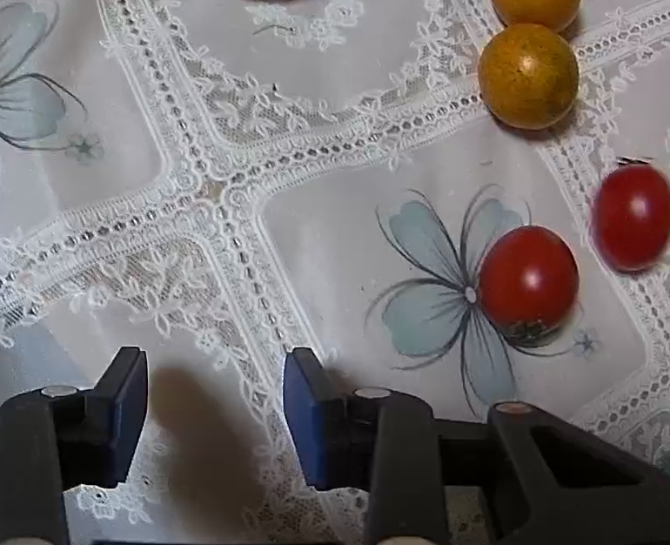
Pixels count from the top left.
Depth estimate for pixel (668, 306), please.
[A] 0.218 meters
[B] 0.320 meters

[A]

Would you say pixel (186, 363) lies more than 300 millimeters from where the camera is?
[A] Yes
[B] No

[B]

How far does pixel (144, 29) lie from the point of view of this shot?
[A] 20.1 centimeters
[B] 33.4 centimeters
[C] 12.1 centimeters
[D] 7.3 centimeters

[A]

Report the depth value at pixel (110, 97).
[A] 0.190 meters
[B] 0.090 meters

[A]

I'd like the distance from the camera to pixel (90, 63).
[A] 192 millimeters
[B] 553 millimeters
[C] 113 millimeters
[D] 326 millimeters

[A]

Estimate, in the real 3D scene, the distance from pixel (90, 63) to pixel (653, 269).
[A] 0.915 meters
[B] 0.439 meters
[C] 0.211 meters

[C]

